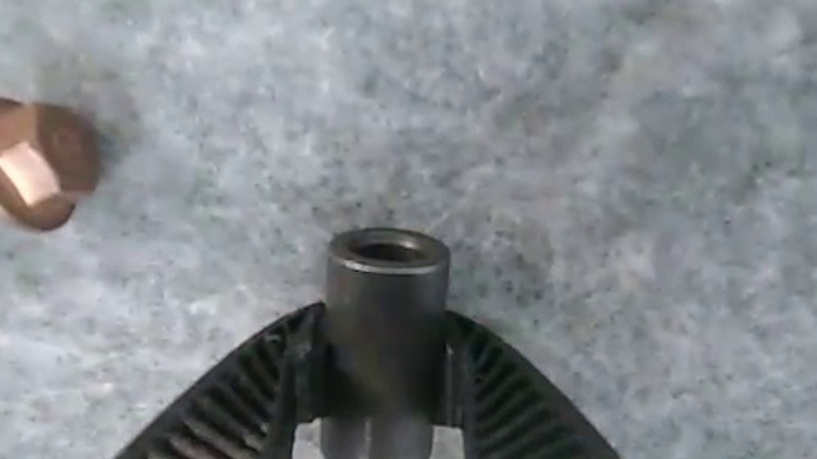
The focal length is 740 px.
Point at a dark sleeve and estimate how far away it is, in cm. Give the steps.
Location: (385, 285)
Endpoints: (330, 353), (446, 354)
Span in pixels = √((446 − 330)² + (354 − 353)²) = 116 px
Real span ≈ 1.8 cm
Distance from the camera = focal length × real span / span in pixels = 740 × 1.8 / 116 = 11.5 cm
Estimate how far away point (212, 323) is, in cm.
12.7
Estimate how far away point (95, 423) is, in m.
0.132
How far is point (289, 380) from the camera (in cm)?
10.7
